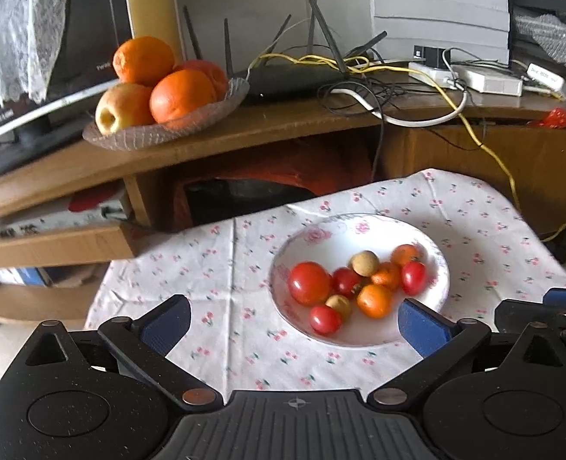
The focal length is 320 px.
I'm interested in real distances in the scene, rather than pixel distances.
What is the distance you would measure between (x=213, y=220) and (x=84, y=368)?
468 mm

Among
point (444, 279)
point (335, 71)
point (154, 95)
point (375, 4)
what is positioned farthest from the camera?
point (375, 4)

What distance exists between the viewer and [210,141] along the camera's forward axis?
38.3 cm

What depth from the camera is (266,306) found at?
0.34 metres

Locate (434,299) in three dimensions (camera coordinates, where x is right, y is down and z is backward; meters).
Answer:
(0.144, 0.067, -0.280)

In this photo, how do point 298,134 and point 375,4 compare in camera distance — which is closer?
point 298,134

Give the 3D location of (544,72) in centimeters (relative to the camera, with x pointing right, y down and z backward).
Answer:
(55.7, -33.7, -45.9)

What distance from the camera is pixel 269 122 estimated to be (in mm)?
402

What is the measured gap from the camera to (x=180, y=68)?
1.326 feet

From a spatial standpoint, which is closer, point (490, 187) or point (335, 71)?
point (490, 187)

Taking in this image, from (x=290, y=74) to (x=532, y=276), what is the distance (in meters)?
0.48

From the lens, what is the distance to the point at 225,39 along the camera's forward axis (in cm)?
62.0

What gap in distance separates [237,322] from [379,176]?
0.41 meters

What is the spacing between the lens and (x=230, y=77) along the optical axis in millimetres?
576

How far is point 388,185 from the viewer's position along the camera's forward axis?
1.440 ft

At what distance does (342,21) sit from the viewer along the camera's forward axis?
648 millimetres

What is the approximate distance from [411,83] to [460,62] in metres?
0.17

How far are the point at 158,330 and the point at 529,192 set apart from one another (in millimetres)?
623

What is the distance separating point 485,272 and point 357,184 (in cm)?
29.0

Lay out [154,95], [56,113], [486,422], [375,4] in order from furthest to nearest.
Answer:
[56,113] → [375,4] → [154,95] → [486,422]

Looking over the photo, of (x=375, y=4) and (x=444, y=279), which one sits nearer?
(x=444, y=279)

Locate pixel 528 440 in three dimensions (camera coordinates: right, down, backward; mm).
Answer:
(45, 39, -37)

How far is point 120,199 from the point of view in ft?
1.45
